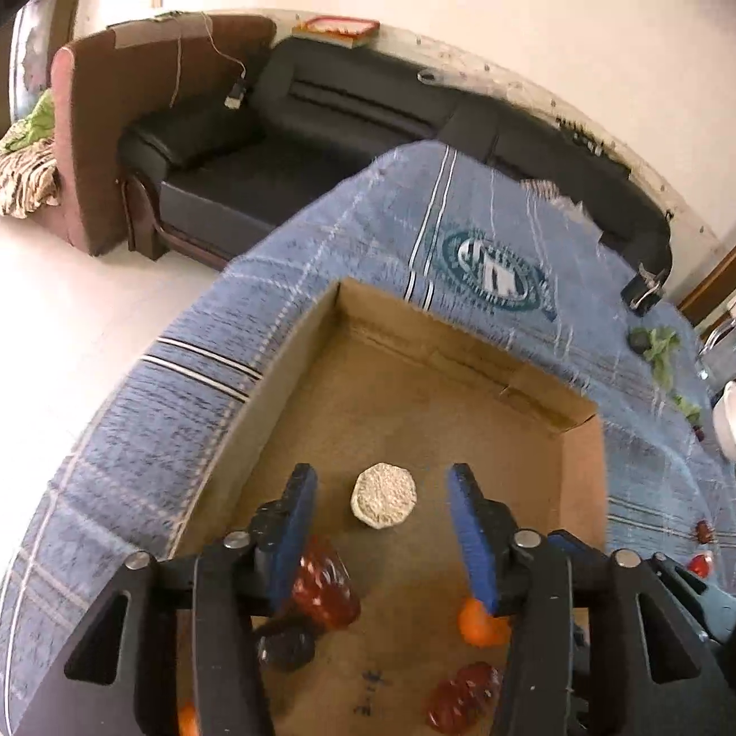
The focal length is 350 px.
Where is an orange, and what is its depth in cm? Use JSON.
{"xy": [480, 629], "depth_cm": 12.9}
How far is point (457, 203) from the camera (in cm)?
38.8
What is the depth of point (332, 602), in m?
0.118
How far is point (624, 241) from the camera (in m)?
1.030
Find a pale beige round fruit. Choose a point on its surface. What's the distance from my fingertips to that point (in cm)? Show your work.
Where the fingertips would meet: at (382, 472), depth: about 13.1 cm
Pale beige round fruit: at (383, 499), depth: about 14.9 cm
Ahead = object depth - fingertip depth = 14.9 - 13.1 = 1.8 cm
Right of the fingertips: about 0.0 cm
Down from the fingertips: about 1.8 cm
Total distance = sqrt(ahead^2 + right^2 + down^2) = sqrt(1.8^2 + 0.0^2 + 1.8^2) = 2.5 cm
